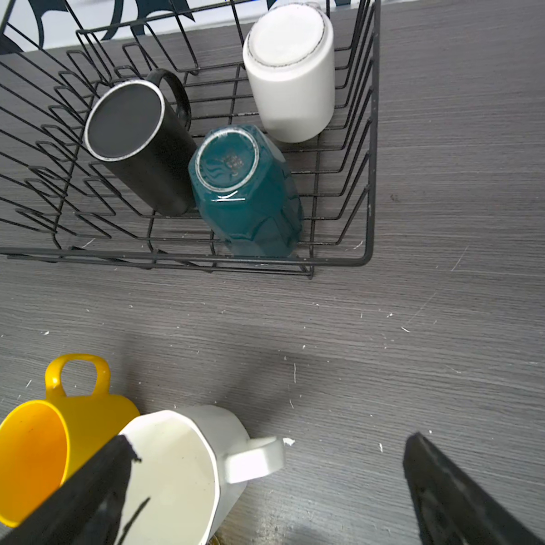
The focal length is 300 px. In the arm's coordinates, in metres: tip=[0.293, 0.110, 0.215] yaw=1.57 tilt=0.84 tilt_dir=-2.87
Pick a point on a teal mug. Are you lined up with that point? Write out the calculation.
Teal mug: pixel (248, 199)
Where the gripper would land if it went straight down: (329, 407)
Gap right in the picture ≈ -0.033 m
Gap up in the picture ≈ 0.131 m
Picture right, in the arm's axes = (cos(yaw), sin(yaw)) = (cos(1.57), sin(1.57)) = (0.001, 1.000)
Picture up, in the arm's axes = (-sin(yaw), cos(yaw)) = (-1.000, 0.001)
Move = gap right × picture right + gap up × picture up = -0.033 × (0.001, 1.000) + 0.131 × (-1.000, 0.001) = (-0.131, -0.033) m
Goal = tip + move = (0.293, 0.110) + (-0.131, -0.033) = (0.162, 0.077) m
Distance to move = √((-0.131)² + (-0.033)²) = 0.135 m
Lined up (within 0.02 m)? 0.135 ≥ 0.02, so no
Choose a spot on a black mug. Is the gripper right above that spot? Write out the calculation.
Black mug: pixel (136, 135)
Where the gripper would land if it went straight down: (329, 407)
Gap right in the picture ≈ -0.137 m
Gap up in the picture ≈ 0.210 m
Picture right, in the arm's axes = (cos(yaw), sin(yaw)) = (cos(1.57), sin(1.57)) = (0.001, 1.000)
Picture up, in the arm's axes = (-sin(yaw), cos(yaw)) = (-1.000, 0.001)
Move = gap right × picture right + gap up × picture up = -0.137 × (0.001, 1.000) + 0.210 × (-1.000, 0.001) = (-0.210, -0.137) m
Goal = tip + move = (0.293, 0.110) + (-0.210, -0.137) = (0.083, -0.027) m
Distance to move = √((-0.210)² + (-0.137)²) = 0.251 m
Lined up (within 0.02 m)? 0.251 ≥ 0.02, so no
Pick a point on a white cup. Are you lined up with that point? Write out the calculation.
White cup: pixel (290, 38)
Where the gripper would land if it went straight down: (329, 407)
Gap right in the picture ≈ -0.002 m
Gap up in the picture ≈ 0.288 m
Picture right, in the arm's axes = (cos(yaw), sin(yaw)) = (cos(1.57), sin(1.57)) = (0.001, 1.000)
Picture up, in the arm's axes = (-sin(yaw), cos(yaw)) = (-1.000, 0.001)
Move = gap right × picture right + gap up × picture up = -0.002 × (0.001, 1.000) + 0.288 × (-1.000, 0.001) = (-0.288, -0.002) m
Goal = tip + move = (0.293, 0.110) + (-0.288, -0.002) = (0.005, 0.108) m
Distance to move = √((-0.288)² + (-0.002)²) = 0.288 m
Lined up (within 0.02 m)? 0.288 ≥ 0.02, so no
